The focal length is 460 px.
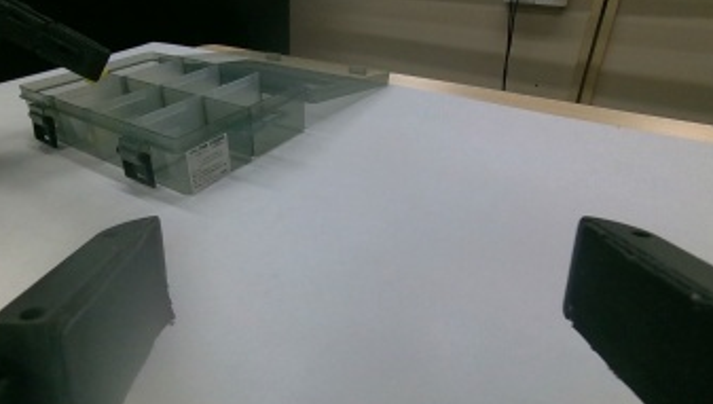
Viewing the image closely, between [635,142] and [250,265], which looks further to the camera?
[635,142]

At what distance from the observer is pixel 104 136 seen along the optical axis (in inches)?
11.85

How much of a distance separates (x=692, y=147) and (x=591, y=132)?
6.6cm

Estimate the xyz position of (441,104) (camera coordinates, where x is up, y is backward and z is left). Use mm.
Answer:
(88, -424, -76)

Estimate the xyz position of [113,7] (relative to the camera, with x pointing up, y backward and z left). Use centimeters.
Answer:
(41.3, -93.8, 51.6)

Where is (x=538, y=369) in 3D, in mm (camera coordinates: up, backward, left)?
(-64, -181, -70)

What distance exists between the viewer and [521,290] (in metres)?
0.22

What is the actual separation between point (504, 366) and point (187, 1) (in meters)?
1.18

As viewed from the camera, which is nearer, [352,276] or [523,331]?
[523,331]

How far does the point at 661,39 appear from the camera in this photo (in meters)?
1.26

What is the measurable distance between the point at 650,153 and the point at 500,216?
0.494ft

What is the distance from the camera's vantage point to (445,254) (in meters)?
0.24

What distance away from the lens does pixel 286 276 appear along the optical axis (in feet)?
0.73

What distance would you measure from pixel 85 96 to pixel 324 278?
0.27 meters

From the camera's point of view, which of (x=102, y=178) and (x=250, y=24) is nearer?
(x=102, y=178)

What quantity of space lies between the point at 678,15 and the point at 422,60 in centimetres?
69.0

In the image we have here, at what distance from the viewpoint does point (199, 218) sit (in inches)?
10.44

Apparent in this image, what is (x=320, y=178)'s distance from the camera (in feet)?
1.01

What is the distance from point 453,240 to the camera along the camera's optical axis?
0.826ft

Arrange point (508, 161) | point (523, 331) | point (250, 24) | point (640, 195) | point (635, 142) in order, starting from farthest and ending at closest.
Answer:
point (250, 24) → point (635, 142) → point (508, 161) → point (640, 195) → point (523, 331)

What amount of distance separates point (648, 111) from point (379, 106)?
4.053 ft

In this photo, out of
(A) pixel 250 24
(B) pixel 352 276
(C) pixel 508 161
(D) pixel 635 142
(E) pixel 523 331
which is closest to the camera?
(E) pixel 523 331

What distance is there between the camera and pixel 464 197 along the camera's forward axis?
289 mm
